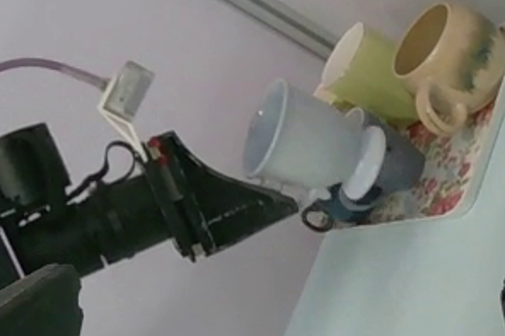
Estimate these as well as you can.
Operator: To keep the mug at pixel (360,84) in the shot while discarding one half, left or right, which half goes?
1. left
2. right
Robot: 1
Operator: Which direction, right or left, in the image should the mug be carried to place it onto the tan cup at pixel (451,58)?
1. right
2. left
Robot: 1
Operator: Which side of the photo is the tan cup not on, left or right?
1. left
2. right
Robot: 1
